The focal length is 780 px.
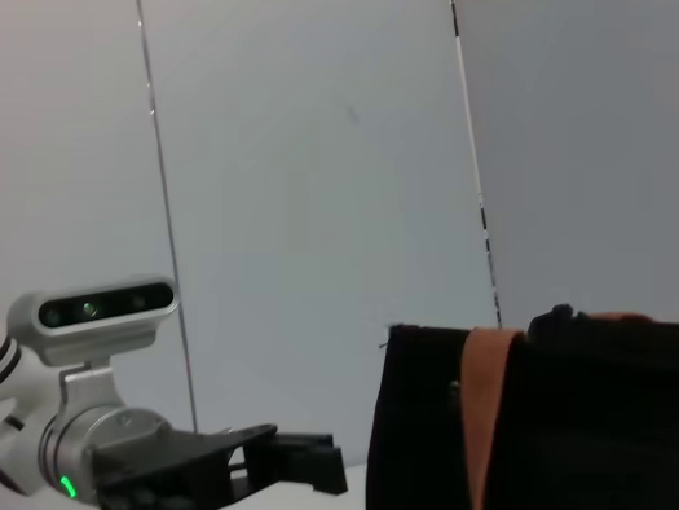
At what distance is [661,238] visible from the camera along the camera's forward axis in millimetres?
750

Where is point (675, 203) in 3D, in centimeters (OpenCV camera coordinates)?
(30.8, -4.7, 72.9)

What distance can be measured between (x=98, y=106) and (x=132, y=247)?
0.514 feet

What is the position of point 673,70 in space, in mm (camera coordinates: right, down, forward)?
(299, -165, 709)

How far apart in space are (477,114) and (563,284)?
0.24 metres

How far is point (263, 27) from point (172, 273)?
30.3 centimetres

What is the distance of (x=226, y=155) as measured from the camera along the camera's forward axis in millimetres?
886

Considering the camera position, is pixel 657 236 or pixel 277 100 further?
pixel 277 100

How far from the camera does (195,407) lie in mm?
868

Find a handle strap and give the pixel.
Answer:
[489, 442]

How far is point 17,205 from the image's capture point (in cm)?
81.4

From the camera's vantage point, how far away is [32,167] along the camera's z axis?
32.28 inches

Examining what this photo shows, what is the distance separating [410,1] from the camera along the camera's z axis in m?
0.97

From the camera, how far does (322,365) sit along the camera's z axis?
0.92 m

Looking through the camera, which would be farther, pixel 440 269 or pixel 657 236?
pixel 440 269

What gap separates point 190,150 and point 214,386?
0.27 m

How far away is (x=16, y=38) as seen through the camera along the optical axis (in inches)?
32.20
